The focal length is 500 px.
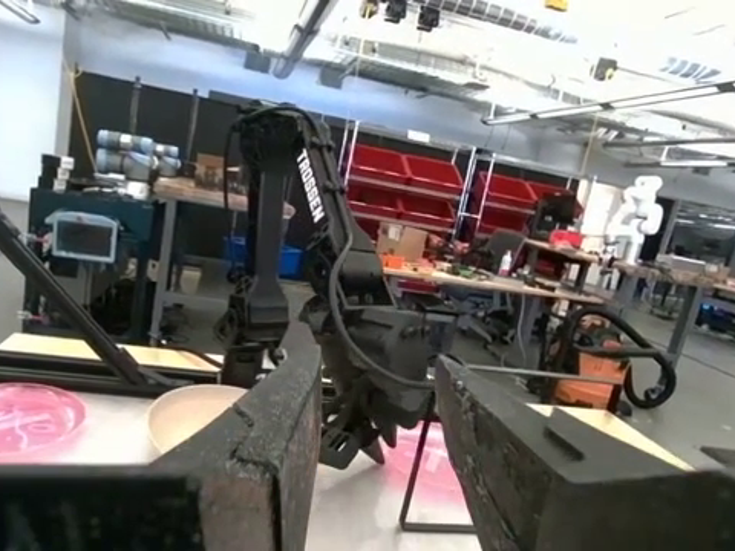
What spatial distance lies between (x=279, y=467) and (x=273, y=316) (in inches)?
23.68

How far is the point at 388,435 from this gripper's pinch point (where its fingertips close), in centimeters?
49.5

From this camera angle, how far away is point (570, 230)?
4.123m

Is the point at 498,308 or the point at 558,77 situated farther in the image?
the point at 558,77

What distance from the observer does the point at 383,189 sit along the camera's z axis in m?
4.065

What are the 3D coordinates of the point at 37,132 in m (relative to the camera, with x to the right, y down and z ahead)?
(-2.746, -1.193, 3.873)

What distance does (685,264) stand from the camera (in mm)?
3479

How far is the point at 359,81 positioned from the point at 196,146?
2043mm

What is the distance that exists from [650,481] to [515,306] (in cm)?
388.1

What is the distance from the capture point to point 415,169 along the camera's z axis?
163.47 inches

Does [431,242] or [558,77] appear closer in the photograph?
[431,242]

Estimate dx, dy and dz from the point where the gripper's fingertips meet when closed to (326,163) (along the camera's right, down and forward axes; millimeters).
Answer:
(-49, -150, 469)

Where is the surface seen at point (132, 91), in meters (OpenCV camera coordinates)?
(-1.707, -1.340, 3.447)

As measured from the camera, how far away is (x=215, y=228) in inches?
128.10

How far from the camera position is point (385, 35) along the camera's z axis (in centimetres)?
428.2

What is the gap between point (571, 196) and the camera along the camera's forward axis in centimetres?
426.7

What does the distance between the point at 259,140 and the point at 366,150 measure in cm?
353.8

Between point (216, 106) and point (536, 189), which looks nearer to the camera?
point (216, 106)

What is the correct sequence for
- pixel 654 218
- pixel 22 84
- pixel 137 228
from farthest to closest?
pixel 22 84, pixel 654 218, pixel 137 228

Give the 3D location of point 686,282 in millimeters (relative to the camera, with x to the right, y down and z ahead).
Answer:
(2029, 44, 3346)

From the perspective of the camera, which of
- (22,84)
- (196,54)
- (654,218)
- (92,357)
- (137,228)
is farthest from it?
(196,54)

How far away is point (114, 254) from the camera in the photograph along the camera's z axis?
7.381ft

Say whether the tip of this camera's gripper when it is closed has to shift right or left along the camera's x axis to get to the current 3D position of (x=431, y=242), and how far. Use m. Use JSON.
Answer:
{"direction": "right", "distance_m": 0.419}

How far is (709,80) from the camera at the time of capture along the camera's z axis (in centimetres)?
421.5

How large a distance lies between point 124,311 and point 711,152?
5610 millimetres

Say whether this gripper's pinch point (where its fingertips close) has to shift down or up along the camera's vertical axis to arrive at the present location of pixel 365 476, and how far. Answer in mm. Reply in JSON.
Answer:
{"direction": "down", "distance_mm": 211}

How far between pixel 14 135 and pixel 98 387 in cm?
432.2
